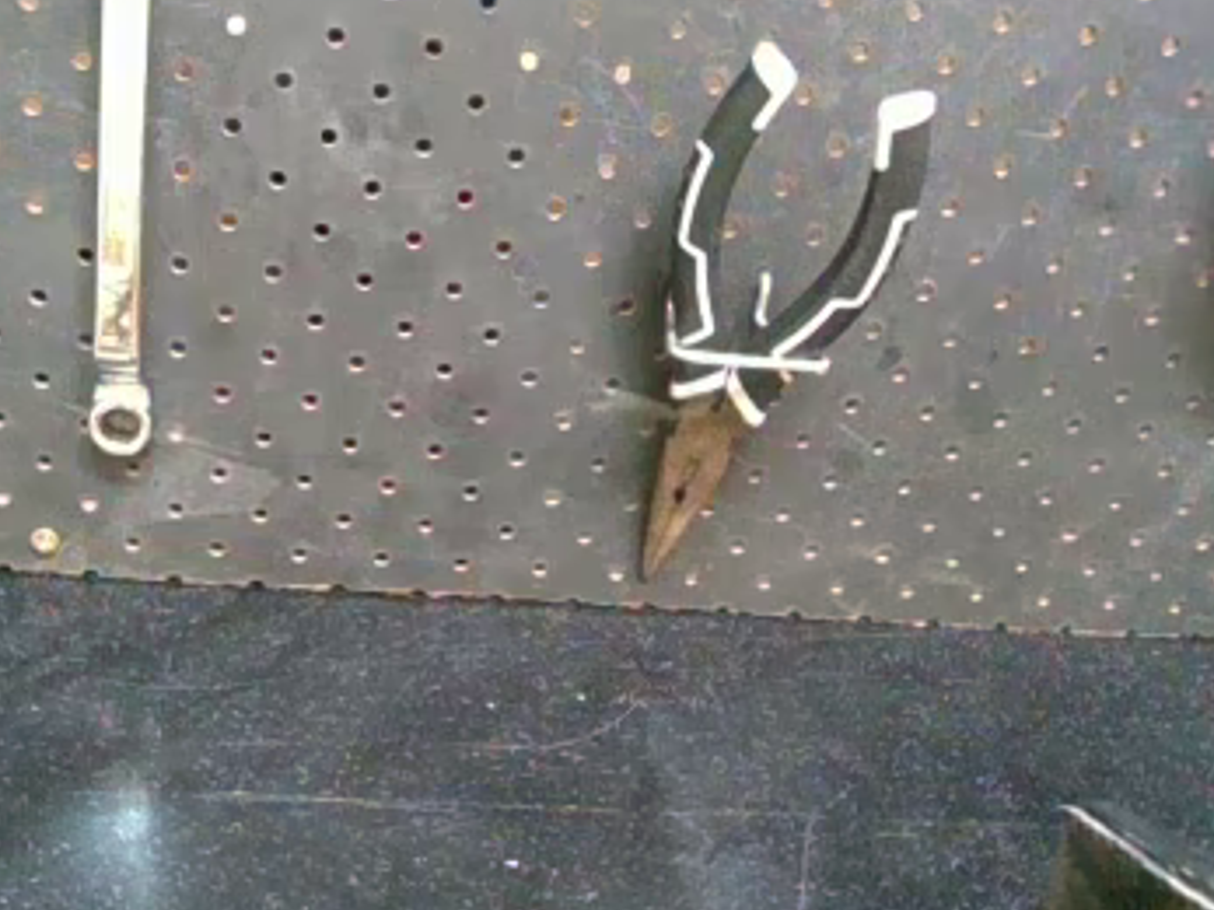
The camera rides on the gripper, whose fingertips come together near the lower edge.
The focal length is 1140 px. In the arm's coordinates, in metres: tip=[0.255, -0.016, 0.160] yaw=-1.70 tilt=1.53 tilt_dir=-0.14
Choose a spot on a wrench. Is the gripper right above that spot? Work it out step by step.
Wrench: at (120, 425)
Spot straight below the gripper: below the picture
Offset right in the picture: about -0.103 m
Offset up in the picture: about 0.228 m
Picture right, in the arm's axes = (cos(yaw), sin(yaw)) = (cos(-1.70), sin(-1.70)) = (-0.129, -0.992)
Picture up, in the arm's axes = (-sin(yaw), cos(yaw)) = (0.992, -0.129)
Move = offset right * picture right + offset up * picture up = -0.103 * (-0.129, -0.992) + 0.228 * (0.992, -0.129) = (0.239, 0.073) m
Goal = tip + move = (0.255, -0.016) + (0.239, 0.073) = (0.494, 0.057) m
Length of the move = sqrt(0.239^2 + 0.073^2) = 0.250 m
Lined up (within 0.02 m)? 0.250 >= 0.02, so no
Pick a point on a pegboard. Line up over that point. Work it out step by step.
Pegboard: at (1201, 407)
Spot straight below the gripper: below the picture
Offset right in the picture: about 0.233 m
Offset up in the picture: about 0.276 m
Picture right, in the arm's axes = (cos(yaw), sin(yaw)) = (cos(-1.70), sin(-1.70)) = (-0.129, -0.992)
Picture up, in the arm's axes = (-sin(yaw), cos(yaw)) = (0.992, -0.129)
Move = offset right * picture right + offset up * picture up = 0.233 * (-0.129, -0.992) + 0.276 * (0.992, -0.129) = (0.244, -0.267) m
Goal = tip + move = (0.255, -0.016) + (0.244, -0.267) = (0.499, -0.283) m
Length of the move = sqrt(0.244^2 + (-0.267)^2) = 0.362 m
Lined up already (within 0.02 m)? 0.362 >= 0.02, so no
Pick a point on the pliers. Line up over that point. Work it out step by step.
Pliers: at (743, 351)
Spot straight below the gripper: below the picture
Offset right in the picture: about 0.070 m
Offset up in the picture: about 0.225 m
Picture right, in the arm's axes = (cos(yaw), sin(yaw)) = (cos(-1.70), sin(-1.70)) = (-0.129, -0.992)
Picture up, in the arm's axes = (-sin(yaw), cos(yaw)) = (0.992, -0.129)
Move = offset right * picture right + offset up * picture up = 0.070 * (-0.129, -0.992) + 0.225 * (0.992, -0.129) = (0.214, -0.098) m
Goal = tip + move = (0.255, -0.016) + (0.214, -0.098) = (0.469, -0.114) m
Length of the move = sqrt(0.214^2 + (-0.098)^2) = 0.235 m
Lined up already (within 0.02 m)? 0.235 >= 0.02, so no
